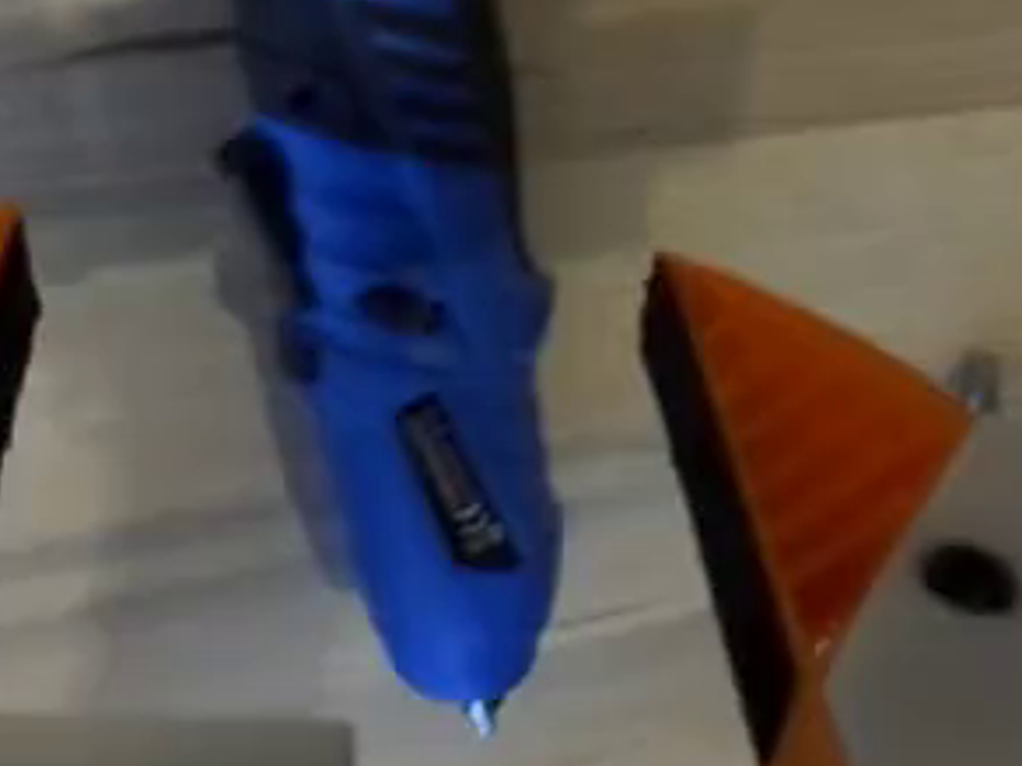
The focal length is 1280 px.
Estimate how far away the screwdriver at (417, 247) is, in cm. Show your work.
True size ≈ 4.8 cm
Edges: (269, 275), (520, 228)
Size in pixels = sqrt((520 - 269)^2 + (275 - 228)^2) = 255 px
Depth = focal length * true size / size in pixels = 1280 * 4.8 / 255 = 24.1 cm
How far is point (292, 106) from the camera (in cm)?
21.7
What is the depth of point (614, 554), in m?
0.34
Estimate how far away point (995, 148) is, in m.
0.31
